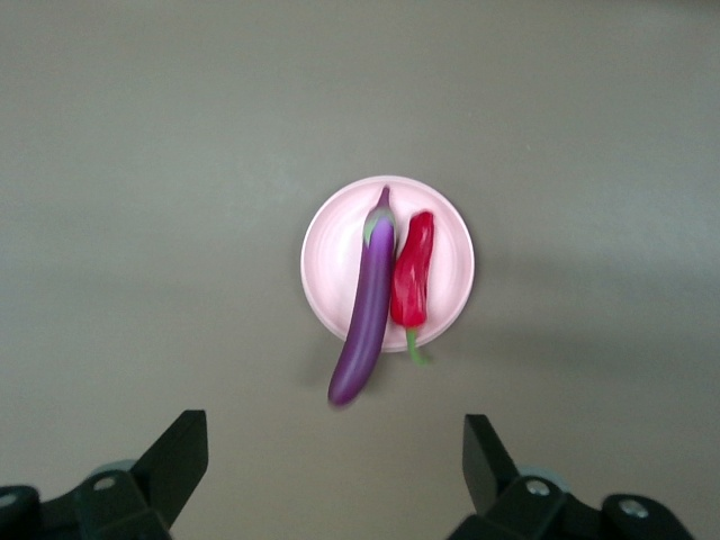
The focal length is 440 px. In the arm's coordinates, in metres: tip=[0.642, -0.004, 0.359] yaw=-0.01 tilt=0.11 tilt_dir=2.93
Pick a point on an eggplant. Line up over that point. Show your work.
Eggplant: pixel (369, 304)
Going straight down, the gripper lands at: (385, 313)
Gap right in the picture ≈ -0.017 m
Gap up in the picture ≈ 0.010 m
Picture right, in the arm's axes = (cos(yaw), sin(yaw)) = (cos(-0.01), sin(-0.01)) = (1.000, -0.010)
Picture up, in the arm's axes = (-sin(yaw), cos(yaw)) = (0.010, 1.000)
Move = gap right * picture right + gap up * picture up = -0.017 * (1.000, -0.010) + 0.010 * (0.010, 1.000) = (-0.017, 0.010) m
New position = tip + move = (0.642, -0.004) + (-0.017, 0.010) = (0.625, 0.006) m
Length of the move = sqrt((-0.017)^2 + 0.010^2) = 0.01972 m
Already lined up (within 0.02 m)? 0.01972 < 0.02, so yes
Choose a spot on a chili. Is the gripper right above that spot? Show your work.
Chili: pixel (412, 276)
Going straight down, the gripper lands at: (385, 313)
Gap right in the picture ≈ 0.029 m
Gap up in the picture ≈ 0.039 m
Picture right, in the arm's axes = (cos(yaw), sin(yaw)) = (cos(-0.01), sin(-0.01)) = (1.000, -0.010)
Picture up, in the arm's axes = (-sin(yaw), cos(yaw)) = (0.010, 1.000)
Move = gap right * picture right + gap up * picture up = 0.029 * (1.000, -0.010) + 0.039 * (0.010, 1.000) = (0.029, 0.039) m
New position = tip + move = (0.642, -0.004) + (0.029, 0.039) = (0.671, 0.035) m
Length of the move = sqrt(0.029^2 + 0.039^2) = 0.049 m
Lined up (within 0.02 m)? 0.049 >= 0.02, so no
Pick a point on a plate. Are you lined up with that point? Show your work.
Plate: pixel (333, 253)
Going straight down, the gripper lands at: (385, 313)
Gap right in the picture ≈ -0.064 m
Gap up in the picture ≈ 0.064 m
Picture right, in the arm's axes = (cos(yaw), sin(yaw)) = (cos(-0.01), sin(-0.01)) = (1.000, -0.010)
Picture up, in the arm's axes = (-sin(yaw), cos(yaw)) = (0.010, 1.000)
Move = gap right * picture right + gap up * picture up = -0.064 * (1.000, -0.010) + 0.064 * (0.010, 1.000) = (-0.063, 0.065) m
New position = tip + move = (0.642, -0.004) + (-0.063, 0.065) = (0.579, 0.061) m
Length of the move = sqrt((-0.063)^2 + 0.065^2) = 0.091 m
Lined up (within 0.02 m)? 0.091 >= 0.02, so no
